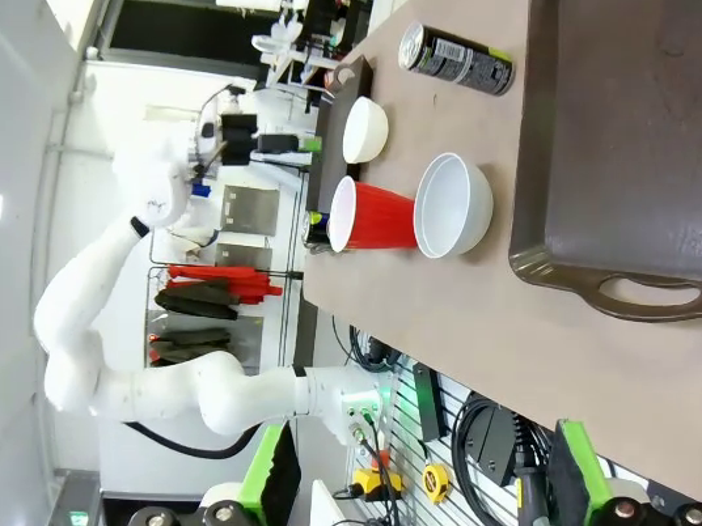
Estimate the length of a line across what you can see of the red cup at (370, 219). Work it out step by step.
Physical span ≈ 7.9 cm
Edge pixels: (369, 185), (372, 247)
Span in pixels = √((372 - 369)² + (247 - 185)²) = 62 px
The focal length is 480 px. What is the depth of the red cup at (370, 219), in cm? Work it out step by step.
Depth = focal length × physical span / span in pixels = 480 × 7.9 / 62 = 61.2 cm
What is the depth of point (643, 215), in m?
0.32
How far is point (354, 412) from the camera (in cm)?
99.4
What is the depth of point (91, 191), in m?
3.46
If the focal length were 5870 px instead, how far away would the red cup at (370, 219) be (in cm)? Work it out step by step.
Depth = focal length × physical span / span in pixels = 5870 × 7.9 / 62 = 748.0 cm
